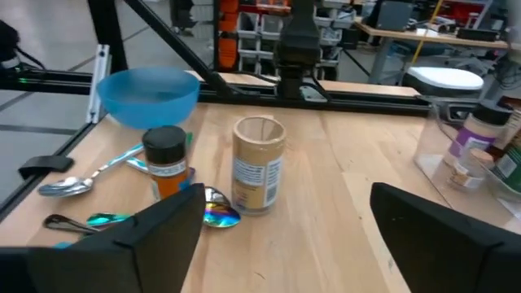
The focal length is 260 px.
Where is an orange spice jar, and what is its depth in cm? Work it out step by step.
Position in the image: (164, 139)
Endpoints: (147, 166), (185, 158)
Apparent size = √((185 - 147)² + (166 - 158)²) = 39 px
Real size ≈ 3.9 cm
Distance = focal length · real size / apparent size = 260 · 3.9 / 39 = 26.0 cm
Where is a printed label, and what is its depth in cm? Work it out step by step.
Position in the image: (168, 171)
Endpoints: (150, 172), (185, 166)
Apparent size = √((185 - 150)² + (172 - 166)²) = 36 px
Real size ≈ 3.6 cm
Distance = focal length · real size / apparent size = 260 · 3.6 / 36 = 26.0 cm
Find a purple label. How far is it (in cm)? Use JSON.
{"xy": [470, 141], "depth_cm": 39.0}
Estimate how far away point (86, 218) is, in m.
0.300
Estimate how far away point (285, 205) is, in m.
0.344
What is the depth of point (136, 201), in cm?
32.7
